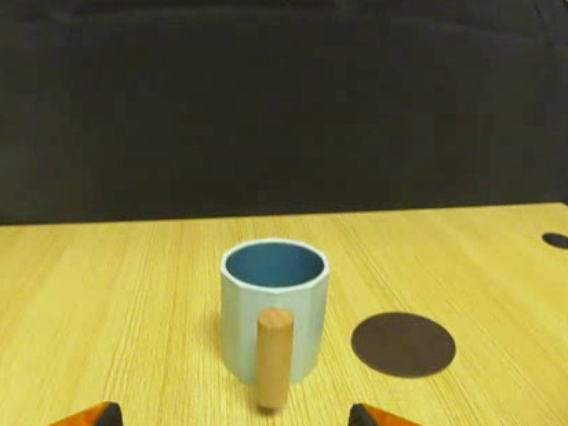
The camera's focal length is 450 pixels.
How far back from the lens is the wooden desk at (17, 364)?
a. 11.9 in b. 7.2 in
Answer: a.
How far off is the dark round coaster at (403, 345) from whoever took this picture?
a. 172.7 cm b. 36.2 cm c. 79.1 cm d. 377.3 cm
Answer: b.
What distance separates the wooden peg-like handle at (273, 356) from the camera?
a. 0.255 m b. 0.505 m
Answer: a.
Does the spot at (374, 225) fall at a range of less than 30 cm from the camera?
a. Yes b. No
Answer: b.
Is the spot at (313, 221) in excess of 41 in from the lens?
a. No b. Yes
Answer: a.
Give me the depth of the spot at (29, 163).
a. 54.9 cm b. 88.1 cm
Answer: a.
